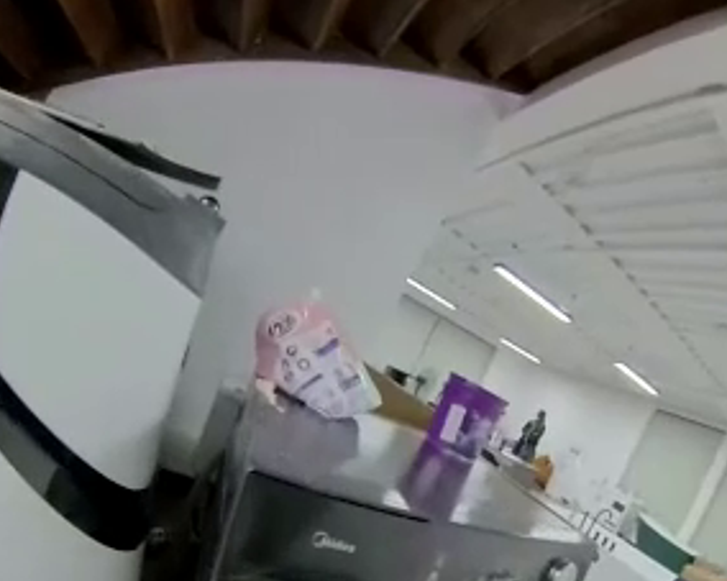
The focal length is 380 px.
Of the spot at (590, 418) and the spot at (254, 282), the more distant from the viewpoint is the spot at (590, 418).
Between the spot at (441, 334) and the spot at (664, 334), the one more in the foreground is the spot at (664, 334).
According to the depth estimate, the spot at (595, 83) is 1.44 m from the camera.
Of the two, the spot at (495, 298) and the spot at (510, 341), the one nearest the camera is the spot at (495, 298).
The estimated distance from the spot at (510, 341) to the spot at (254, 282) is 5.65 m.
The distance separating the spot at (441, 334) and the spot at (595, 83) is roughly 5.87 m.
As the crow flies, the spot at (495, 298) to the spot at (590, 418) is 3.14 m.
